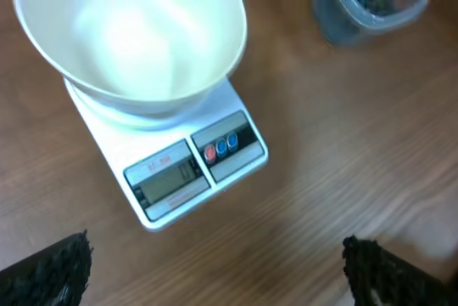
jaw tips to the scale near (179, 155) forward along the tool axis: 170 millimetres.
TCP lateral offset to the scale near (179, 155): Left: 44 millimetres.
